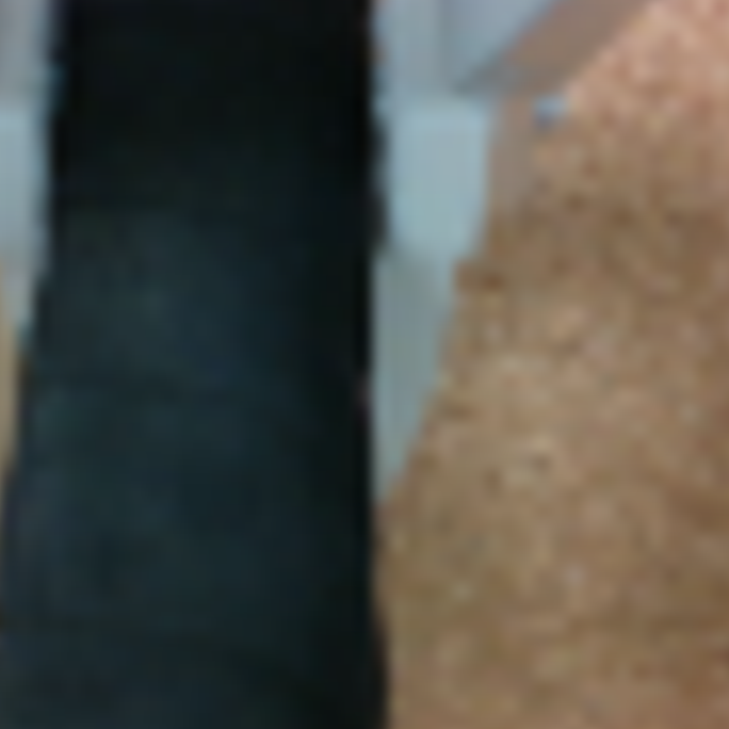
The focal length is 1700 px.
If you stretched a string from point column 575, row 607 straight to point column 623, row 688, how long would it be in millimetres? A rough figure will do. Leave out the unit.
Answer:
15
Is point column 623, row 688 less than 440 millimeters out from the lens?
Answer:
Yes
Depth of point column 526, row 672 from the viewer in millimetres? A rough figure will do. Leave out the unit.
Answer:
270
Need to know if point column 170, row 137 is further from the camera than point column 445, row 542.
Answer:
No
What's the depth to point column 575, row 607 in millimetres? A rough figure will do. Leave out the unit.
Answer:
273
